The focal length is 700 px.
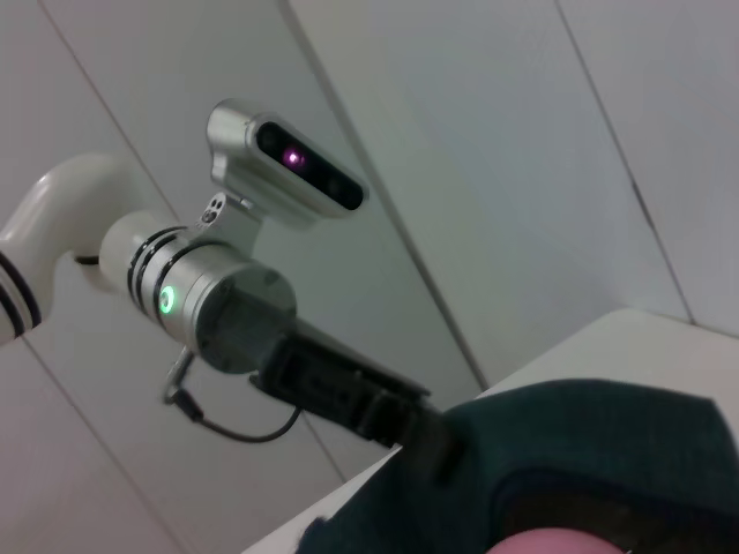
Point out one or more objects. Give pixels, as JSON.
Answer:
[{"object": "bag", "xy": [567, 451]}]

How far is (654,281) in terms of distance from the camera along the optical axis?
613 millimetres

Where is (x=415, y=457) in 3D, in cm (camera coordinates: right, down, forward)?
(1.5, 7.3, 28.7)

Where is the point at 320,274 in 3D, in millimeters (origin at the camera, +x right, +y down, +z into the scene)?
(-108, -10, 1328)

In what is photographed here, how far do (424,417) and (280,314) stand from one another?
89mm

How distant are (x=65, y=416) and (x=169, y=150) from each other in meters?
0.542

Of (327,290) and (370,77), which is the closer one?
(370,77)

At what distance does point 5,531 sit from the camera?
4.437 ft

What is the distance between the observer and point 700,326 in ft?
1.947

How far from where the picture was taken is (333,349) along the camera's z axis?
30.1 cm

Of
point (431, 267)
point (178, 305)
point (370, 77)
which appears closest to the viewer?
point (178, 305)

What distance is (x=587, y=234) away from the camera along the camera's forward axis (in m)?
0.667

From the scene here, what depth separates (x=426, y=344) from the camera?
139.5cm

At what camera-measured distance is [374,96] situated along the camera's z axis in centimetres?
100.1

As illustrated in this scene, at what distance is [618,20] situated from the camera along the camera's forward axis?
18.46 inches

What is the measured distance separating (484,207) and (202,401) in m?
0.769

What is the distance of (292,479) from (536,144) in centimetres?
99.8
